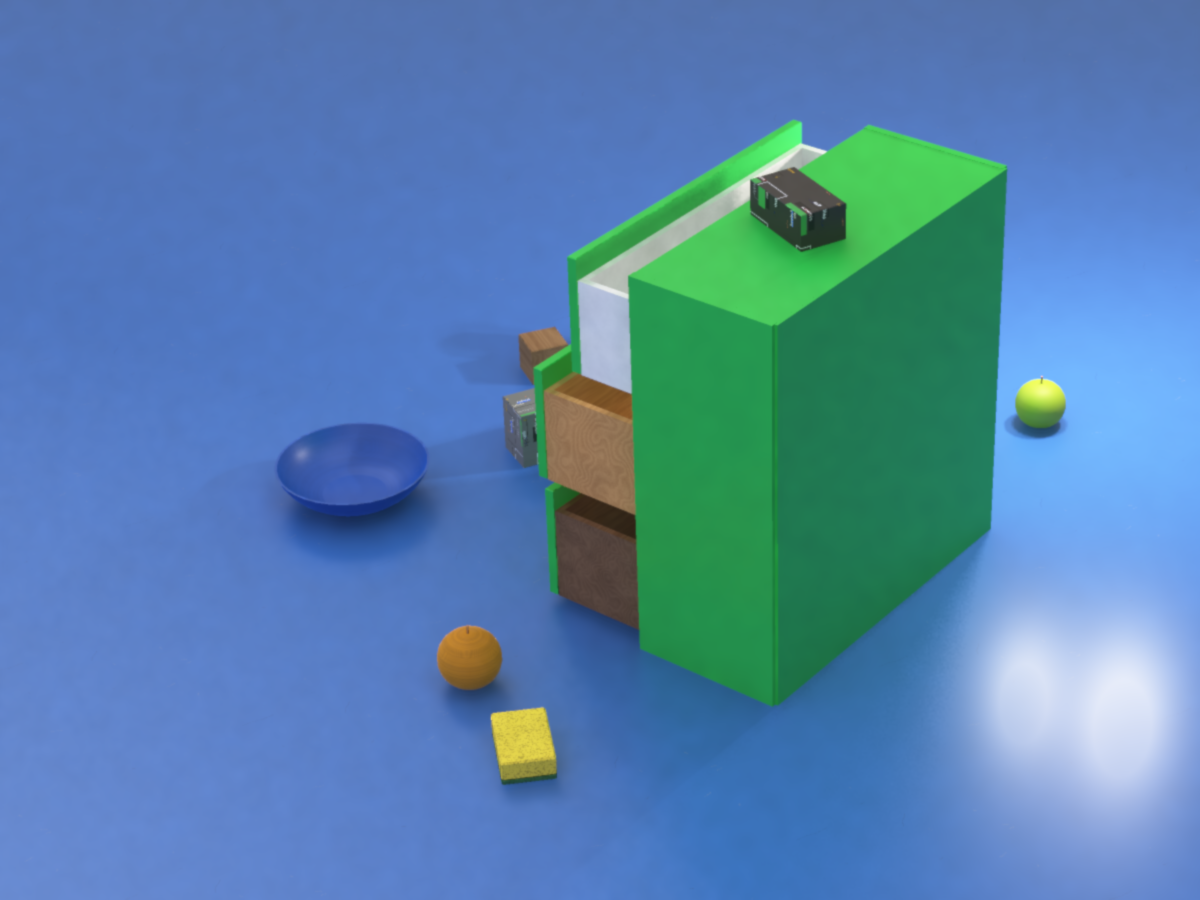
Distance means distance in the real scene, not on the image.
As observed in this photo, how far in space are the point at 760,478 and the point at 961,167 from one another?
1.516 ft

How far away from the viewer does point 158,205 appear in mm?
4306

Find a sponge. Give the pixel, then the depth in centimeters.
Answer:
[523,746], 309.9 centimeters

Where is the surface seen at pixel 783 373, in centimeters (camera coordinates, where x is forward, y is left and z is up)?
(297.9, -19.1, 8.0)

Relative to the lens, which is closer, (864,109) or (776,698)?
(776,698)

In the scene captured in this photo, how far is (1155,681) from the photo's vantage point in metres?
3.210

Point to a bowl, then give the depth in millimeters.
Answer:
[352, 468], 3640 millimeters

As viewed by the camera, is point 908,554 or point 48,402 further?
point 48,402

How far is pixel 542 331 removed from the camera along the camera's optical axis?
383.1 centimetres

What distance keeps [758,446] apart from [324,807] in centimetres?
60.4

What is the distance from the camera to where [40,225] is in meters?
4.263

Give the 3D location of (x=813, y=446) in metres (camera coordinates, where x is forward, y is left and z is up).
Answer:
(3.077, -0.229, 0.004)

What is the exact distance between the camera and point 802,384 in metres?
3.017

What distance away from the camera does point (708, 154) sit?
14.406 ft

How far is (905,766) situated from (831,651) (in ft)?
0.681

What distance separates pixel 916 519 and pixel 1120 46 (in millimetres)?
1623

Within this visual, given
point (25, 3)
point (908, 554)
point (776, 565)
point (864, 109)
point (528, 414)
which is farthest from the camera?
point (25, 3)

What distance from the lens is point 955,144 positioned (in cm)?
439.2

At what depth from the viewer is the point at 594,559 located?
330.6 cm
